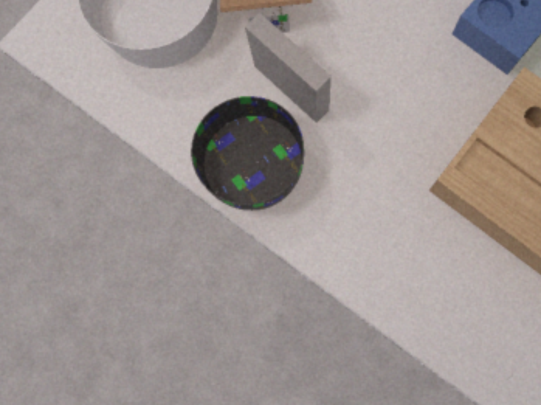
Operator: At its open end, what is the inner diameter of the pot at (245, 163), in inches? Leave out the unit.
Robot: 4.8
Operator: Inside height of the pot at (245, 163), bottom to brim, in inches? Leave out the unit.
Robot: 2.1
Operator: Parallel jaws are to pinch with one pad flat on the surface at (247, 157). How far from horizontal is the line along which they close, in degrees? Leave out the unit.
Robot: 90
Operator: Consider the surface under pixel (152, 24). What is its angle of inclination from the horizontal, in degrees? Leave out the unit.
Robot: 0
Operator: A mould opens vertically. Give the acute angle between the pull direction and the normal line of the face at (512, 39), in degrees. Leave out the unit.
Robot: 1
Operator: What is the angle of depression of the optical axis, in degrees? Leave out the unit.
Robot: 77
